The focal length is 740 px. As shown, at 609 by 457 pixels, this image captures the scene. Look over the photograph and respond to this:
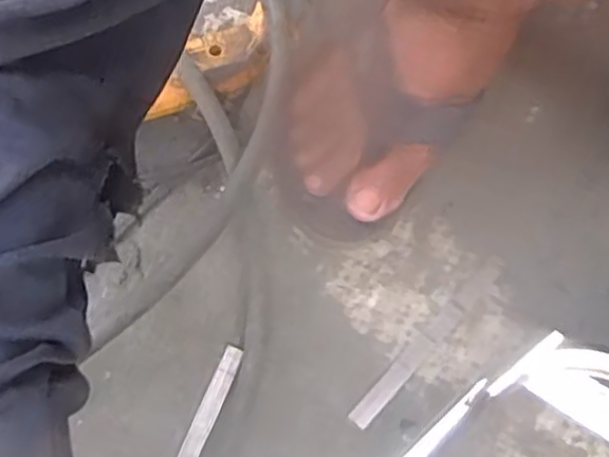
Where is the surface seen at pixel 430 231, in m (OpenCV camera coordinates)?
(0.083, 0.003, 0.504)

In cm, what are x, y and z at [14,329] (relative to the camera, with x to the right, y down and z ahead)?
(-11.2, 3.9, 27.6)

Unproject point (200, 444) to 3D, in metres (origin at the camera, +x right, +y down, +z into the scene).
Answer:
(-0.065, 0.134, 0.449)

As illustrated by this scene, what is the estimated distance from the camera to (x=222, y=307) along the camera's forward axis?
0.476 meters

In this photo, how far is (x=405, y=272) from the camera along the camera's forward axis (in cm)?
49.3

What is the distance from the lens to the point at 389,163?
48.2cm

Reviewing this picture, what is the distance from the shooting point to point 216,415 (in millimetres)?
455

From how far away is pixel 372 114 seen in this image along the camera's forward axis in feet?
1.587

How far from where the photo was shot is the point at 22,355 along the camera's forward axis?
0.274 metres

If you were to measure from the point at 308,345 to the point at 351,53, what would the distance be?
0.623 feet

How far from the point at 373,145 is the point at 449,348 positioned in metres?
0.138

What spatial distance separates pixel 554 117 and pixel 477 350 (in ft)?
0.593

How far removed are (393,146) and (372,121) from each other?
0.069 feet

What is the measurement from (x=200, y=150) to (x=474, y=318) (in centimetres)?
21.4

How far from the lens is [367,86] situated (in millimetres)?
485

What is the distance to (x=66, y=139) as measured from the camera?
0.998 ft

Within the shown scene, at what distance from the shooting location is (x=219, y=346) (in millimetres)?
471

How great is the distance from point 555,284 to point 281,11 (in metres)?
0.252
